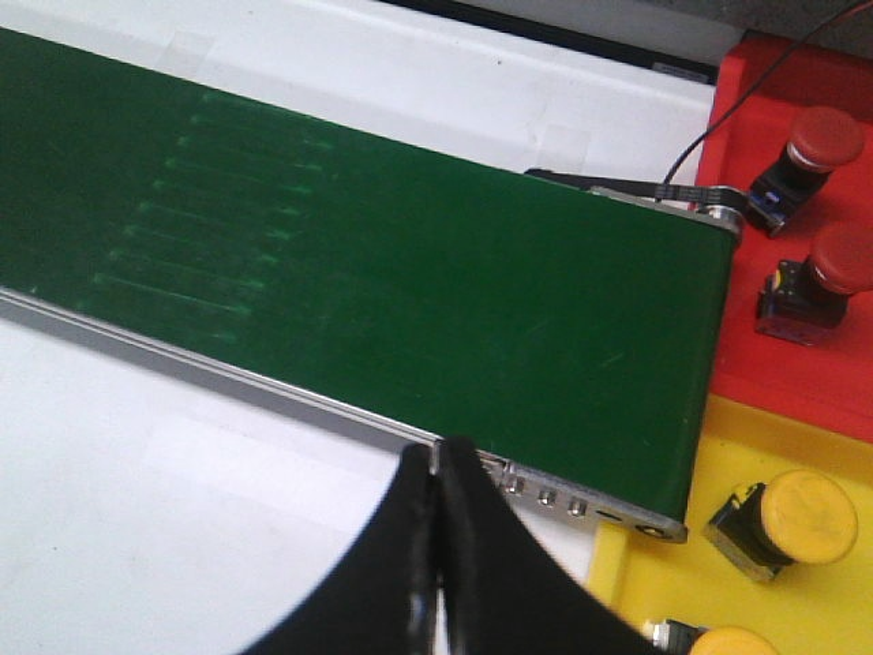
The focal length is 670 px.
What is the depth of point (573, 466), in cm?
29.4
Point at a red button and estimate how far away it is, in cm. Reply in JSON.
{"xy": [825, 137], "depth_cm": 35.5}
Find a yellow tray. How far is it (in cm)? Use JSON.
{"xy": [813, 610], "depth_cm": 33.2}
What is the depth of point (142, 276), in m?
0.33
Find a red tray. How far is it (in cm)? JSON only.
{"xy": [820, 385], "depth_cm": 37.8}
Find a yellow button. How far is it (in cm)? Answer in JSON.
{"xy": [808, 512], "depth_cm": 28.1}
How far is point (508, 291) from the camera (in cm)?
32.9
